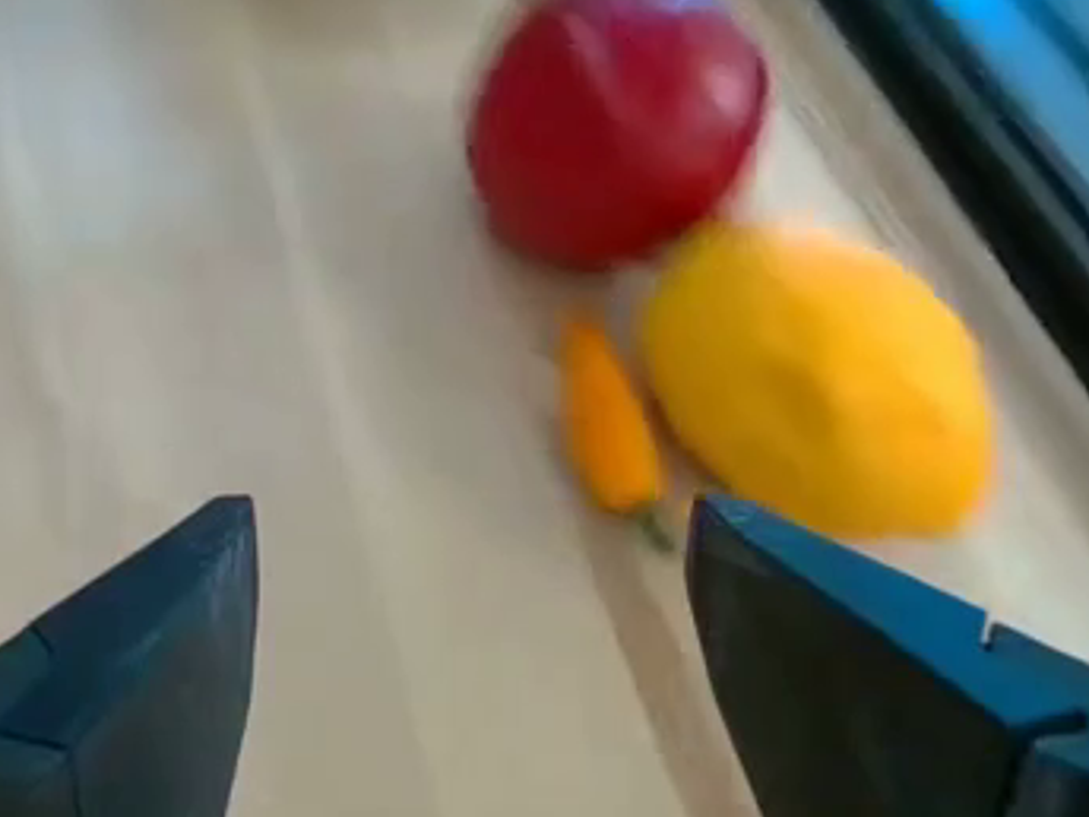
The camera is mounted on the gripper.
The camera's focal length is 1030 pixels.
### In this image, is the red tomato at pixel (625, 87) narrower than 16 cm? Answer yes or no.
Yes.

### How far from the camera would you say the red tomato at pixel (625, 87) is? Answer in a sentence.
The distance between the camera and the red tomato at pixel (625, 87) comes out to 21.7 cm.

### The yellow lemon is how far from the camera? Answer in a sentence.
Seen from the camera, the yellow lemon lies at a depth of 19.4 cm.

